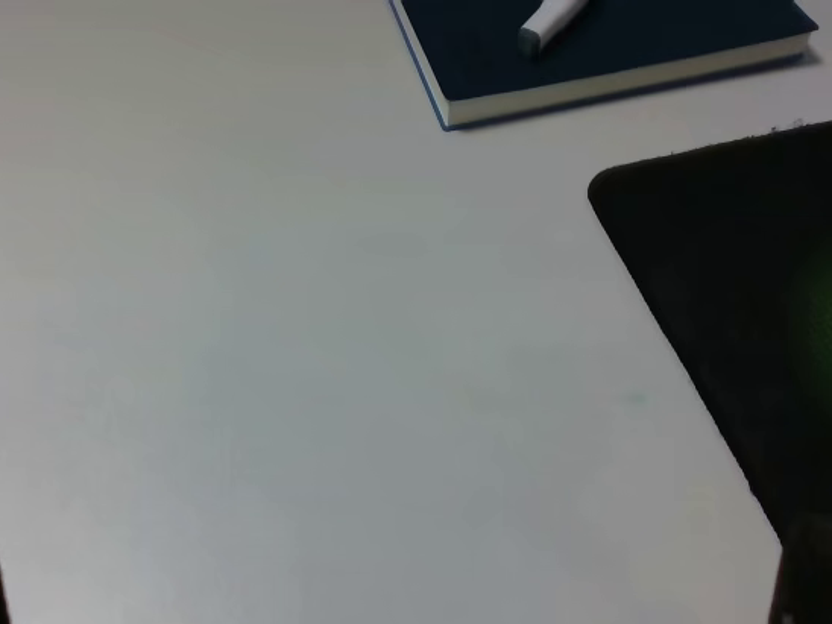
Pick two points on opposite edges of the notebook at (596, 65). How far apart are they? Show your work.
True span ≈ 20.0 cm
Opposite edges: (415, 65), (768, 65)
Apparent span = 768 − 415 = 353 px
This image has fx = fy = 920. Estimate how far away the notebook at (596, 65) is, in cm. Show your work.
Depth = focal length × true span ÷ apparent span = 920 × 20.0 ÷ 353 = 52.1 cm
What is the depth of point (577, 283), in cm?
44.7
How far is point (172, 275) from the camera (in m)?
0.455
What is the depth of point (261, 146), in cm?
50.0
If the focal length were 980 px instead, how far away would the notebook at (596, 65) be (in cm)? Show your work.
Depth = focal length × true span ÷ apparent span = 980 × 20.0 ÷ 353 = 55.5 cm
